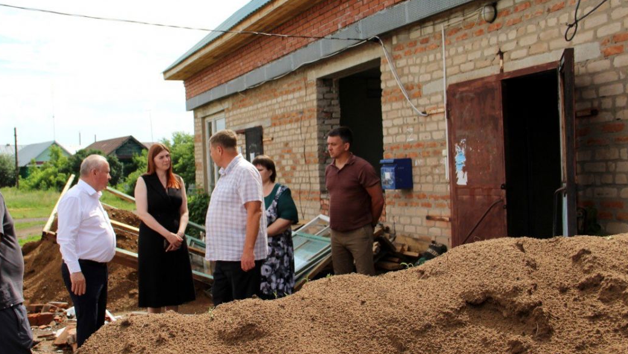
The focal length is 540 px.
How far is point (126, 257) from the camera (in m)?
6.508
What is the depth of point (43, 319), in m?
6.207
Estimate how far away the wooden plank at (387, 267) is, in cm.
690.2
